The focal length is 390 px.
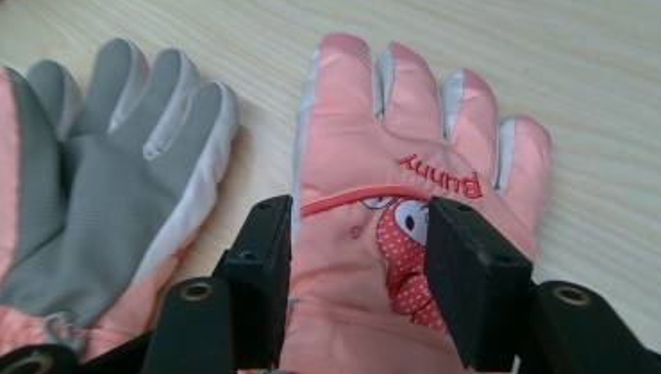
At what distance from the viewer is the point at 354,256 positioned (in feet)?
0.422

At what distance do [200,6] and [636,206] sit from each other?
270mm

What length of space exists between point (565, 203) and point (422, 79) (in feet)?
0.279

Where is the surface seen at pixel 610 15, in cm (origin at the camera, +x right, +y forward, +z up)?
(15.7, 22.3, 9.6)

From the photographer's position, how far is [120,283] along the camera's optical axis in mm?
145

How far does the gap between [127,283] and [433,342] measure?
11.4 cm

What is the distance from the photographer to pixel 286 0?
25.4 centimetres

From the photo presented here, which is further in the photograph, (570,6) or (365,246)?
(570,6)

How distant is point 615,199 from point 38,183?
244 mm

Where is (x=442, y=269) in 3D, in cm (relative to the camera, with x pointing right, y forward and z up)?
(2.5, 8.9, -1.9)

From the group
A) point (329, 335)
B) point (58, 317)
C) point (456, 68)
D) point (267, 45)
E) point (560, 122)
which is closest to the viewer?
point (329, 335)

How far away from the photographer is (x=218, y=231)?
184mm

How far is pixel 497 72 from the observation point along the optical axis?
21.2 centimetres

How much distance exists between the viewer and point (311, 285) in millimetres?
128

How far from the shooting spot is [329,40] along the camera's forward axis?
17.7 cm

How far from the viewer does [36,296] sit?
0.137 metres

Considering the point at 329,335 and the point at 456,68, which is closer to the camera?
the point at 329,335

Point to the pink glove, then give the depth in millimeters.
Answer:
(408, 242), 129 millimeters
